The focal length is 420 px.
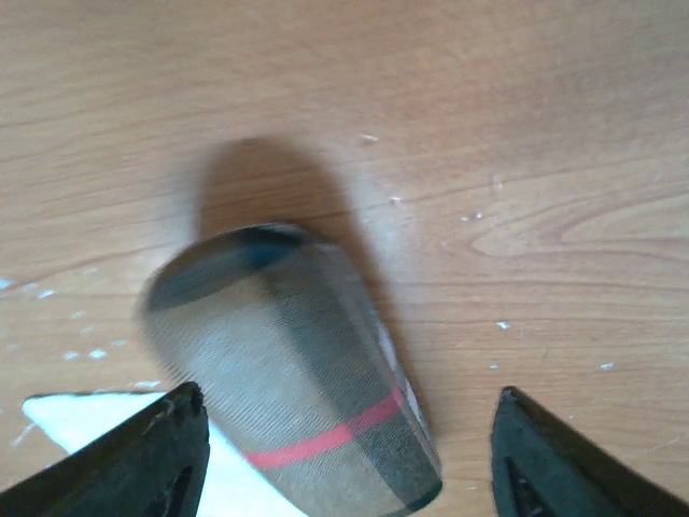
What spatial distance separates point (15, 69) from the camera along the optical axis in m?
0.104

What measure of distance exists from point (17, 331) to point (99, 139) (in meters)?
0.103

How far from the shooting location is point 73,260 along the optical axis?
0.142 metres

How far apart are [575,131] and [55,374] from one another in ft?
0.714

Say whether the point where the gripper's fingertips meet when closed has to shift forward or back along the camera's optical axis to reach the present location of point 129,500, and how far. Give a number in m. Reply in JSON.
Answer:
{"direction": "back", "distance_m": 0.031}

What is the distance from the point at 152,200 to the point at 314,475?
0.315 ft

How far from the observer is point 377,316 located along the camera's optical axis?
14.7cm

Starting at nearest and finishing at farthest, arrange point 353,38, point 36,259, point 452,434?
point 353,38 < point 36,259 < point 452,434

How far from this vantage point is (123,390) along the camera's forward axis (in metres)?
0.188

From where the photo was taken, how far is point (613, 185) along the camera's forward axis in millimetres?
115

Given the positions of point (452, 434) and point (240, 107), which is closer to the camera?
point (240, 107)

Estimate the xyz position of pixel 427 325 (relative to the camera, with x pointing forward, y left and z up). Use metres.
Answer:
(0.152, -0.030, -0.025)

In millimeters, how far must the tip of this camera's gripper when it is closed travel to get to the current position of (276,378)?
24

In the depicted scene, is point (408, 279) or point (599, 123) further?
point (408, 279)

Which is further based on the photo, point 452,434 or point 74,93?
point 452,434

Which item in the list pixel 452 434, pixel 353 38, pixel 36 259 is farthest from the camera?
pixel 452 434

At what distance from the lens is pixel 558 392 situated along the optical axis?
0.172 m

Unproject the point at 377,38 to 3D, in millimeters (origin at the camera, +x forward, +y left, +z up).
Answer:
(96, -8, 50)

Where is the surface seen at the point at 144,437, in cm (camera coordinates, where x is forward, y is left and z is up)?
(6.8, 3.2, -2.9)

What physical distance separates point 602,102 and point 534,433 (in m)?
0.080

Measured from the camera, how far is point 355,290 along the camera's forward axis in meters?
0.130

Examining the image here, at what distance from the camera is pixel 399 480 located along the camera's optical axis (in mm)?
134

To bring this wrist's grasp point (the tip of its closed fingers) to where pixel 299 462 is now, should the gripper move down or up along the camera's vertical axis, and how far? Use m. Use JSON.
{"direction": "down", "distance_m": 0.028}

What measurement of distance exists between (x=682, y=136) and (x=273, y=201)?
0.357ft

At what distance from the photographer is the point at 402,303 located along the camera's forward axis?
0.479 ft

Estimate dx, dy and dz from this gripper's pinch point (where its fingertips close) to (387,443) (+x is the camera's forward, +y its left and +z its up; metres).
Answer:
(0.033, -0.012, -0.024)

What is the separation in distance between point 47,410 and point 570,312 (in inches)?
9.25
